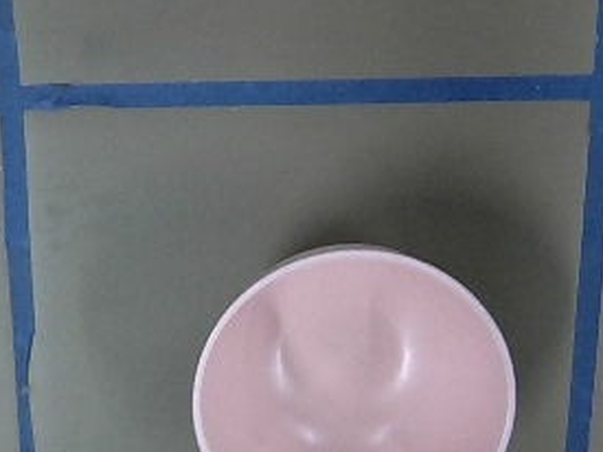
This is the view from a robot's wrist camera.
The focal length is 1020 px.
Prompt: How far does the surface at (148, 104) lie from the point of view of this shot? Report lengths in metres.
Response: 0.401

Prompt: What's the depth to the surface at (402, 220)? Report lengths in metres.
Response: 0.417

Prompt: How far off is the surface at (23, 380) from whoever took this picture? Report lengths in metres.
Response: 0.428

